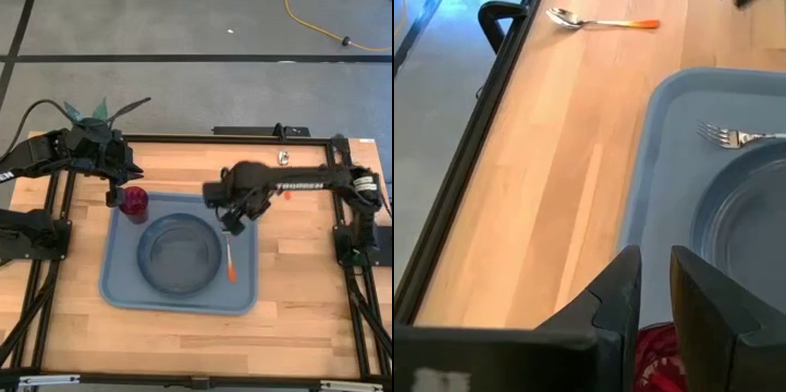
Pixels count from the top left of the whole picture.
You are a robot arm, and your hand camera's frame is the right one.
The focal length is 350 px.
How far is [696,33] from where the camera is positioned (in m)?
0.52

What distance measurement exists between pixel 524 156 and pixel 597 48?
21.0 centimetres

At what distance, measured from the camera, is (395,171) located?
161.3cm

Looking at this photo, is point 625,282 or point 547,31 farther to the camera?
point 547,31

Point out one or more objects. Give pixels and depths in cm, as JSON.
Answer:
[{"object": "spoon", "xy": [596, 22], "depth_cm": 56.3}, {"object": "cup", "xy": [644, 365], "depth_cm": 22.2}]

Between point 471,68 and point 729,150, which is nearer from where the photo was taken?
point 729,150

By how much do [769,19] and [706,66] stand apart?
5.97 inches

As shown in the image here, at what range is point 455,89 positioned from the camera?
1.80 m

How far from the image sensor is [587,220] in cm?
40.6

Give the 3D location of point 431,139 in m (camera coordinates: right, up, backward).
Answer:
(-0.714, 0.254, -1.665)

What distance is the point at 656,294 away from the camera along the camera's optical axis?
0.35 meters

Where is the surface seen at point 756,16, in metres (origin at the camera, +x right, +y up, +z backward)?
(0.250, 0.269, -0.507)

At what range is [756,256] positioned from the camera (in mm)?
348

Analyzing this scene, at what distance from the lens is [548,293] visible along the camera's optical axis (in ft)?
1.23

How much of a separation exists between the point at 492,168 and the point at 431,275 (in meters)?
0.15

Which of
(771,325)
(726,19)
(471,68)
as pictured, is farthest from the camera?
(471,68)

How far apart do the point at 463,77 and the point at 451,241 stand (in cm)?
162.6

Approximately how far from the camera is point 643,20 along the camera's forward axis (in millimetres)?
547
